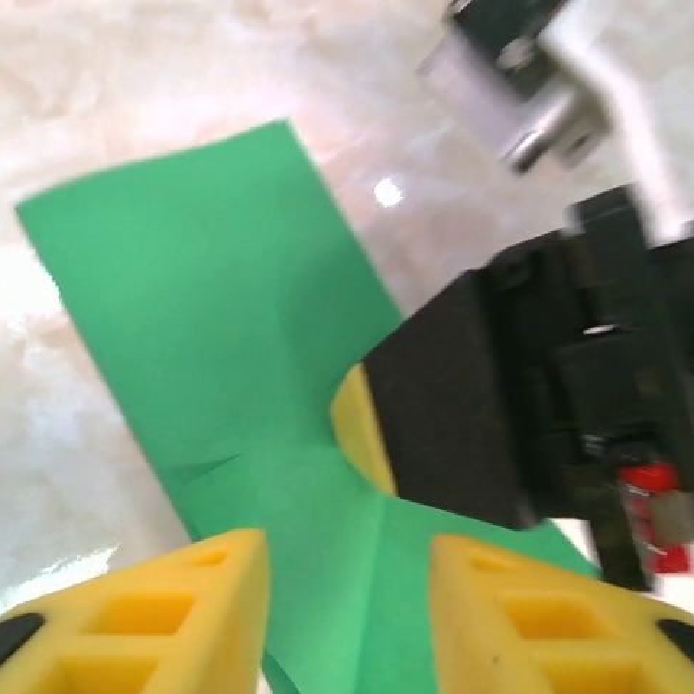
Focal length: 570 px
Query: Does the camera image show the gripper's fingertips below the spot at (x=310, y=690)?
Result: no
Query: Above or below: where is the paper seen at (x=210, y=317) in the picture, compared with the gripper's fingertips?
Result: above
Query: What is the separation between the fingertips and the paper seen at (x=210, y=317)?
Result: 106 mm
